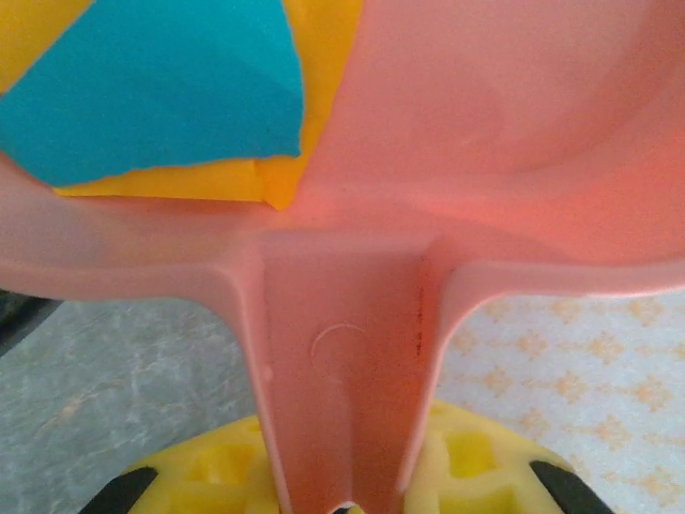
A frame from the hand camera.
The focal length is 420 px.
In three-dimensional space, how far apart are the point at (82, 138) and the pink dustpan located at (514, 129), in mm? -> ~80 mm
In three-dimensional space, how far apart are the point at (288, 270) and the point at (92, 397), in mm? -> ~378 mm
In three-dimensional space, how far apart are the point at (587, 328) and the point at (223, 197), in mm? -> ~817 mm
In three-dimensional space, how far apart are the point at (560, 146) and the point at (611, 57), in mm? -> ~17 mm
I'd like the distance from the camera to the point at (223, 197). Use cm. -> Roughly 8 cm from the viewpoint.
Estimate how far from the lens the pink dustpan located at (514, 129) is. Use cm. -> Around 8 cm.
